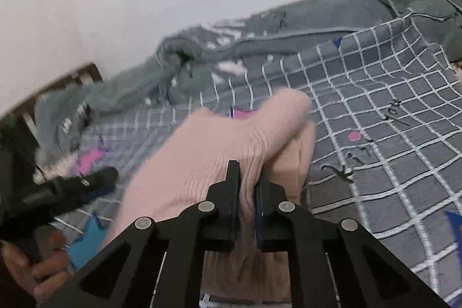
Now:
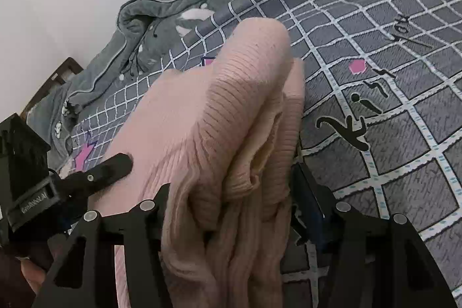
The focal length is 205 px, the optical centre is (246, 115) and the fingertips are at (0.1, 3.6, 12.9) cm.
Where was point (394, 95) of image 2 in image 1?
[375, 156]
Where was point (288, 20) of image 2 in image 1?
[308, 93]
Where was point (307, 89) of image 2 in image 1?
[316, 146]
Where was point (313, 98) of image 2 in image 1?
[320, 153]
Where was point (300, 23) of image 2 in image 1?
[317, 98]
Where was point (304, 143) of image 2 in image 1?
[311, 178]
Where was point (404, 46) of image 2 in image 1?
[391, 124]
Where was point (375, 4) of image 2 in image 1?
[377, 89]
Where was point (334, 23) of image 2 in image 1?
[343, 101]
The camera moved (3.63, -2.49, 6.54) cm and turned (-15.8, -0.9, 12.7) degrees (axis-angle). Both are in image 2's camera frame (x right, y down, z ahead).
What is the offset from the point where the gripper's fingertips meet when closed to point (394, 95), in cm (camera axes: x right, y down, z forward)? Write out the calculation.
In image 1: (375, 156)
Lens distortion: too large to triangulate
Depth by eye ≈ 11.5 cm
Right of the camera ≈ 10.3 cm
Down from the camera ≈ -1.4 cm
From the fingertips = (right, down, depth) - fingertips = (10.3, -1.4, 11.5) - (0.1, 3.6, 12.9) = (10.2, -5.0, -1.4) cm
Between the fingers? no
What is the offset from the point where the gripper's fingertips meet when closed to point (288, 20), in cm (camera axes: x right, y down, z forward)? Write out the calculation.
In image 1: (308, 93)
Lens distortion: too large to triangulate
Depth by eye ≈ 28.3 cm
Right of the camera ≈ 6.4 cm
Down from the camera ≈ -14.3 cm
From the fingertips = (right, down, depth) - fingertips = (6.4, -14.3, 28.3) - (0.1, 3.6, 12.9) = (6.3, -17.9, 15.4) cm
Between the fingers? no
